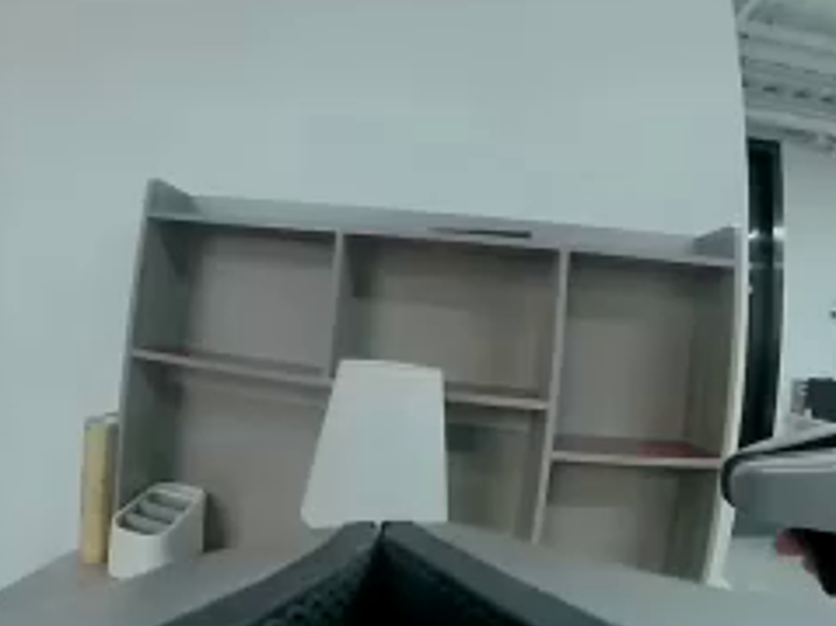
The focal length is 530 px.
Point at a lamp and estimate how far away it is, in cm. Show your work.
Position in the image: (383, 459)
Opposite edges: (320, 444), (445, 444)
Span in the image = 445 − 320 = 125 px
Actual span ≈ 13.3 cm
Depth = focal length × actual span / span in the image = 530 × 13.3 / 125 = 56.4 cm
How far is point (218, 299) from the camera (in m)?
0.91
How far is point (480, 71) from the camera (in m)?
0.89
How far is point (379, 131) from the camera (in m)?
0.90
